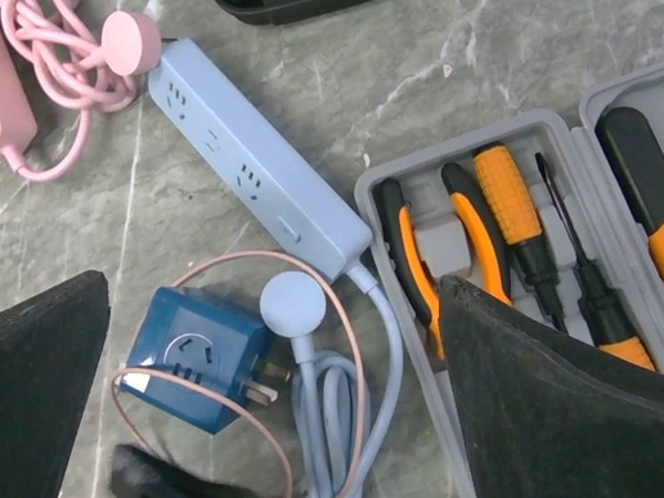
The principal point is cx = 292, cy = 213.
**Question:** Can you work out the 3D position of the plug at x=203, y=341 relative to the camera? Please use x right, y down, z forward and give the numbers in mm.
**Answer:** -46, 66, 290

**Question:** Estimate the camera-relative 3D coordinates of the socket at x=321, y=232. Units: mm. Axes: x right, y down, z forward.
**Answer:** 15, 10, 297

